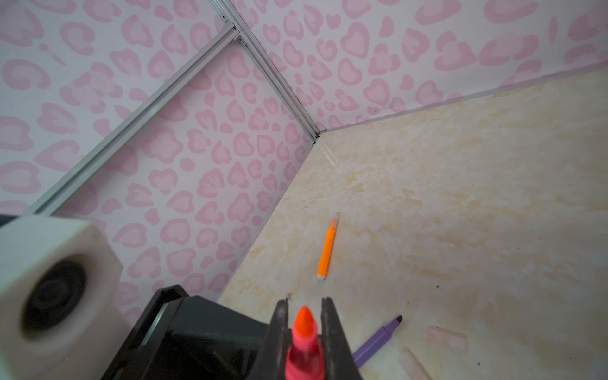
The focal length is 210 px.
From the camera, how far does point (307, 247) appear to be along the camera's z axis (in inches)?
18.37

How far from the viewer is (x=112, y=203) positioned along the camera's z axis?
19.30 inches

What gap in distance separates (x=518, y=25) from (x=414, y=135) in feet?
0.698

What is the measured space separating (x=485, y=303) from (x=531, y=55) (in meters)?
0.405

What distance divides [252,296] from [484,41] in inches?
25.94

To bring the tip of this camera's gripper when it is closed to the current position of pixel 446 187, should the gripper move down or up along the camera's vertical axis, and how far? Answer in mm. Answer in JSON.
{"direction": "up", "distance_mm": 55}

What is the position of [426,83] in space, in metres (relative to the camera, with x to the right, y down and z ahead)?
(0.285, -0.231, 0.487)

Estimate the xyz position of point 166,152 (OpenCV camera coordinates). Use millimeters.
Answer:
(-352, -93, 550)

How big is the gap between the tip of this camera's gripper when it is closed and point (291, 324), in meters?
0.330

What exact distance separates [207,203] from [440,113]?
2.052 ft

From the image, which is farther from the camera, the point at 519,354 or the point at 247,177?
the point at 247,177

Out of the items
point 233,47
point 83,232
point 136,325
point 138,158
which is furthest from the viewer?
point 233,47

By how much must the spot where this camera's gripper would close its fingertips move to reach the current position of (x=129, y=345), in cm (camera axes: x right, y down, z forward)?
(-8.8, 2.4, 1.5)

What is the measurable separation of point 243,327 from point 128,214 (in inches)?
22.05

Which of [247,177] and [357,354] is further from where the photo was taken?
[247,177]

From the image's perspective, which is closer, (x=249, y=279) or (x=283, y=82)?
(x=249, y=279)

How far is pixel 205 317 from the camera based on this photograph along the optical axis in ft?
0.363

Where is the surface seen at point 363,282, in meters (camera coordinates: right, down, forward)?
(0.098, 0.138, 0.340)

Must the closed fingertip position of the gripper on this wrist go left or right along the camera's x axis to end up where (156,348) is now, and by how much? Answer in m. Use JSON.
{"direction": "left", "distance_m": 0.068}

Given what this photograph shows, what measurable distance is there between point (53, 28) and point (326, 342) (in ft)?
2.319

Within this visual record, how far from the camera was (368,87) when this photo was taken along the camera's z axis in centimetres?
57.5

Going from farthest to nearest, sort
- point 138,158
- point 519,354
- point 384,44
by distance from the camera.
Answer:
1. point 138,158
2. point 384,44
3. point 519,354

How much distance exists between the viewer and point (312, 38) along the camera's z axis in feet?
1.805

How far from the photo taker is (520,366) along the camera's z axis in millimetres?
198

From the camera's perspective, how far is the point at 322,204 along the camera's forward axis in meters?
0.521

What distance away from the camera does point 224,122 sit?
24.97 inches

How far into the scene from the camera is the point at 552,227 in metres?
0.241
